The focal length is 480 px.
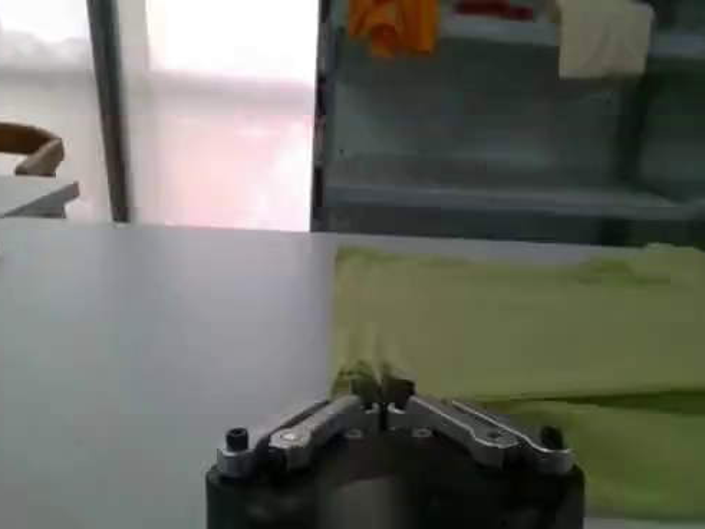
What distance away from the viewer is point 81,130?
62.80 inches

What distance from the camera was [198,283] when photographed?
39.4 centimetres

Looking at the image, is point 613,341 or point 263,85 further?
point 263,85

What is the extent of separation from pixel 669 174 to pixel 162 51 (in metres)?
1.59

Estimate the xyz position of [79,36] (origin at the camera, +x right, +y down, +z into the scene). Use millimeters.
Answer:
(-865, -722, 1496)

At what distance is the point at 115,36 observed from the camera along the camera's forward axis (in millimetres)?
1490

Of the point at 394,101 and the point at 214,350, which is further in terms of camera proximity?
the point at 394,101

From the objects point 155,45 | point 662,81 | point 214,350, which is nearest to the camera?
point 214,350

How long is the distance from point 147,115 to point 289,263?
1373mm

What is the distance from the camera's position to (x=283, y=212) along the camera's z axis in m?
1.68

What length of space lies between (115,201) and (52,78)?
431 mm

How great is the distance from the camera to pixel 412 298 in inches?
15.64

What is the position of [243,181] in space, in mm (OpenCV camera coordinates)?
(-379, -286, 1648)

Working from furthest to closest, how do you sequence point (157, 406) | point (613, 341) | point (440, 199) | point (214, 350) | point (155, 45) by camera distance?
point (155, 45)
point (440, 199)
point (613, 341)
point (214, 350)
point (157, 406)

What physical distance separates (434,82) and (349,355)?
4.003 feet

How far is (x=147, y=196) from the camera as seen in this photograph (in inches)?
65.65

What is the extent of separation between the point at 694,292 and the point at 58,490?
52.3cm

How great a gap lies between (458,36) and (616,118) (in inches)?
27.98

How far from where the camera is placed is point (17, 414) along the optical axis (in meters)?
0.24

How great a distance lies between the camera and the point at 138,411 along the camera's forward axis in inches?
9.72

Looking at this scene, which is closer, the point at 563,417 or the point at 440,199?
the point at 563,417

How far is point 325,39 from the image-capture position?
887 mm

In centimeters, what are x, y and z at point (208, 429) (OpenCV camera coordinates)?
(-7.3, 8.3, 23.8)
